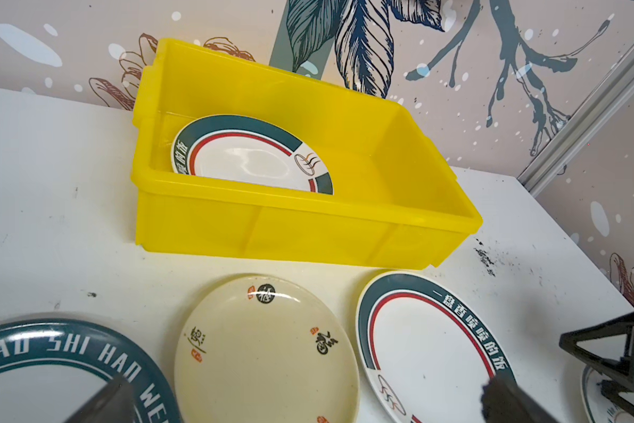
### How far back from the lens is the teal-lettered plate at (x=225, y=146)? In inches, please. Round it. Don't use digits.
eighteen inches

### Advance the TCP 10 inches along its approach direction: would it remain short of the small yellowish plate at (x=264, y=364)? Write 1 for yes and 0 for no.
0

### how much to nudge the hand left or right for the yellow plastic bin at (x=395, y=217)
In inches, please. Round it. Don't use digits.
right by four inches

